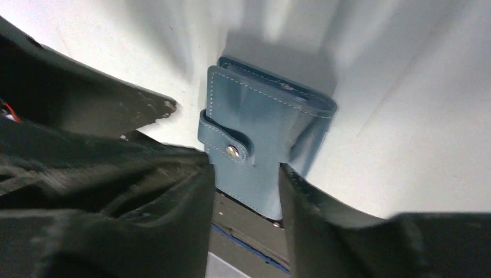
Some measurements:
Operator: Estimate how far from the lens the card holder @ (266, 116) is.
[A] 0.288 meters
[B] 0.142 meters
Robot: [B] 0.142 meters
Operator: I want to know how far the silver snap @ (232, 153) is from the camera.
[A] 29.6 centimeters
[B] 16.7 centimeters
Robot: [B] 16.7 centimeters
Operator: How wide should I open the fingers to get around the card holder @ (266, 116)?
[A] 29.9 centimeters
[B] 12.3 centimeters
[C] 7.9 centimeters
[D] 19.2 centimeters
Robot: [C] 7.9 centimeters
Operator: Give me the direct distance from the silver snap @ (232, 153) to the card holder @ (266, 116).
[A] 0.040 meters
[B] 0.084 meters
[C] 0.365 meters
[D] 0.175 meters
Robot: [A] 0.040 meters
